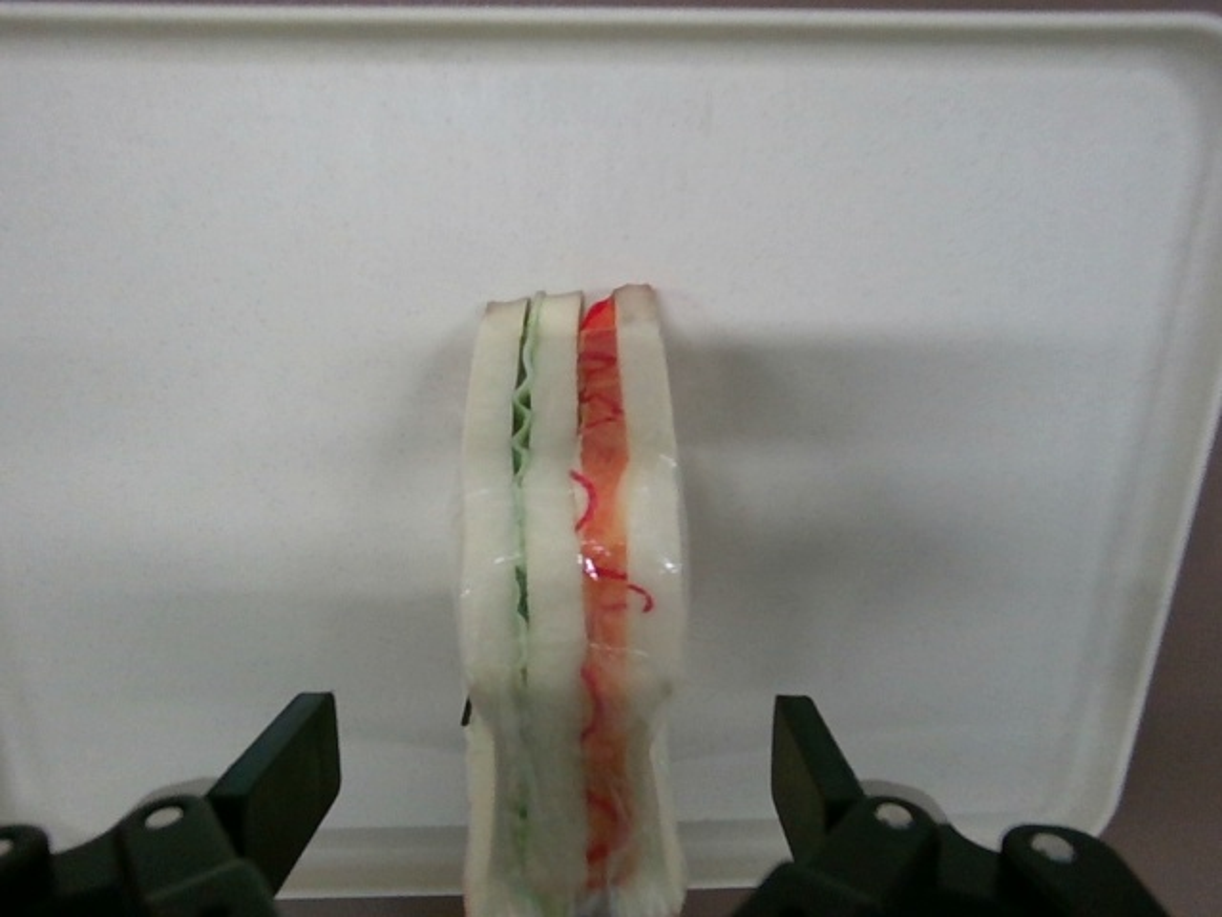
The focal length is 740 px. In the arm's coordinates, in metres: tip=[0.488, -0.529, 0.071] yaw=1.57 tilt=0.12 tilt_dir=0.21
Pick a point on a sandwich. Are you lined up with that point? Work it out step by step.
Sandwich: pixel (571, 610)
Where the gripper would land: (561, 705)
Offset right in the image ≈ 0.003 m
Offset up in the image ≈ 0.025 m
Image right, in the arm's axes = (cos(yaw), sin(yaw)) = (cos(1.57), sin(1.57)) = (0.001, 1.000)
Image up, in the arm's axes = (-sin(yaw), cos(yaw)) = (-1.000, 0.001)
Move = offset right × image right + offset up × image up = 0.003 × (0.001, 1.000) + 0.025 × (-1.000, 0.001) = (-0.025, 0.003) m
Target = tip + move = (0.488, -0.529) + (-0.025, 0.003) = (0.463, -0.526) m
Distance to move = √((-0.025)² + 0.003²) = 0.025 m
Lined up (within 0.02 m)? 0.025 ≥ 0.02, so no
